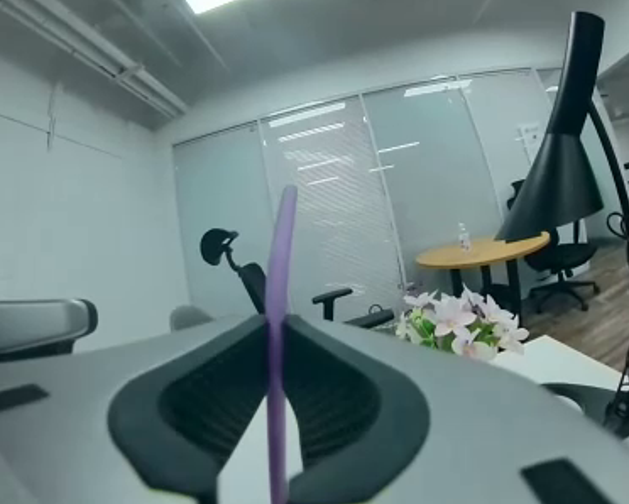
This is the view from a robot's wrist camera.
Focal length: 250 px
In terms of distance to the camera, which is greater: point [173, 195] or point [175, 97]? Point [173, 195]
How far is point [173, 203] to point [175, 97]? 3.8 feet
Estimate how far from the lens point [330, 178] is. 7.6 feet
